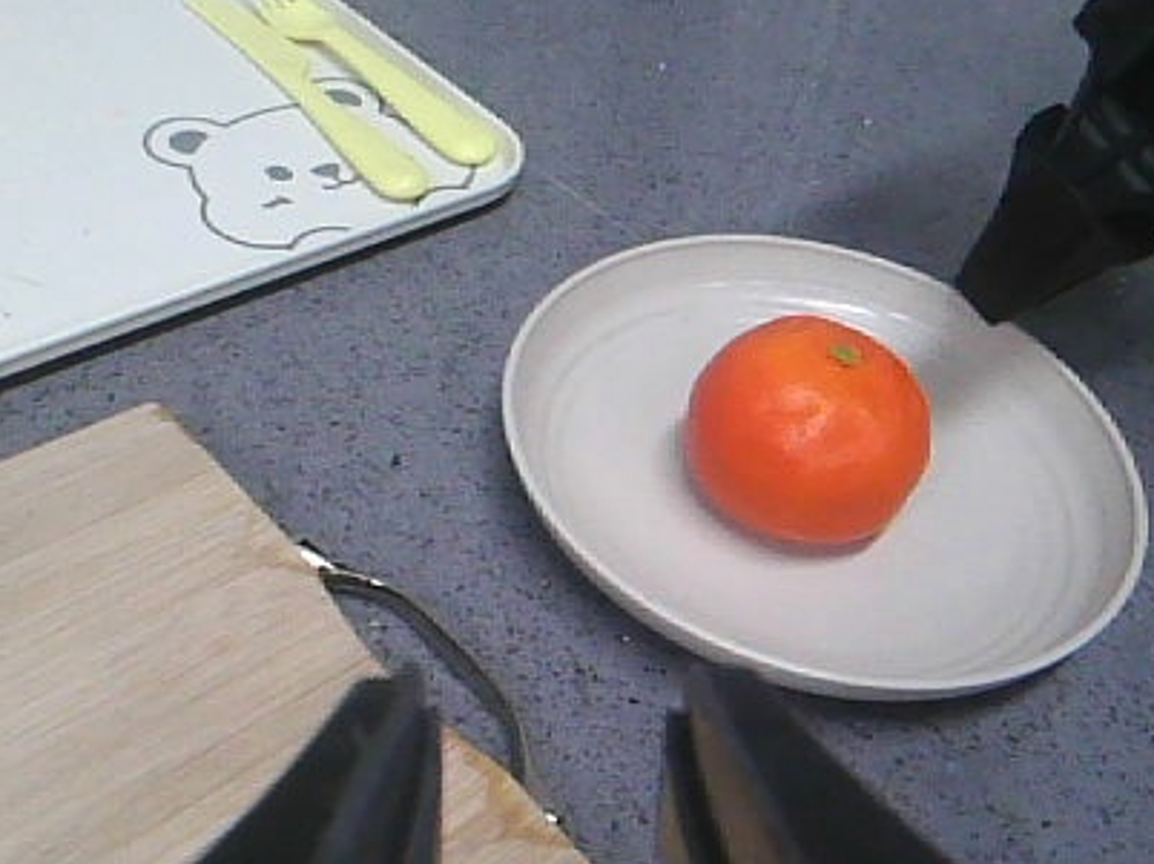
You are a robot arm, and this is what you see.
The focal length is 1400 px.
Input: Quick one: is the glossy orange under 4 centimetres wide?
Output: no
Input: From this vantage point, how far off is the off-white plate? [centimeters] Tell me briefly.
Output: The off-white plate sits about 44.0 centimetres away.
